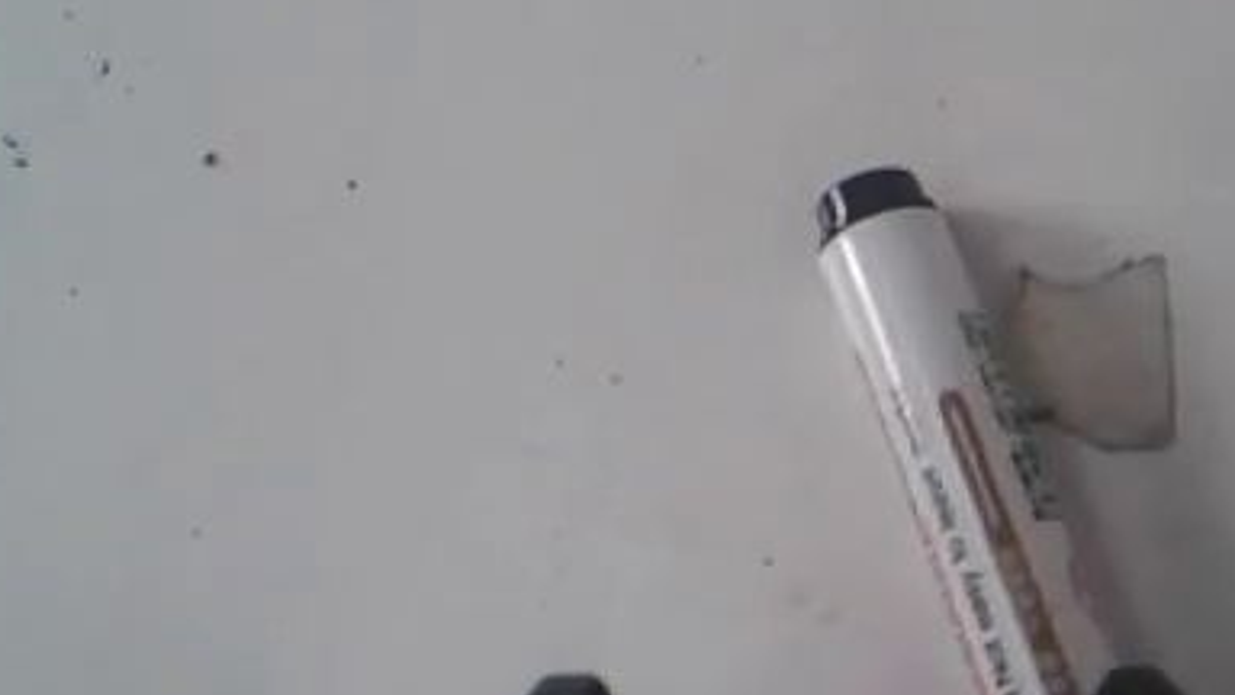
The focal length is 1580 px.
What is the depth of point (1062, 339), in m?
0.168
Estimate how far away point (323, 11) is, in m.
0.202
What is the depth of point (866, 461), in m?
0.167
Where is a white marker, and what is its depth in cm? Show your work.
Pixel: (918, 326)
Edges: (947, 598), (1071, 554)
Apparent size = sqrt((1071 - 947)^2 + (598 - 554)^2) = 132 px
Physical size: about 1.3 cm
Distance from the camera = focal length * physical size / apparent size = 1580 * 1.3 / 132 = 15.6 cm
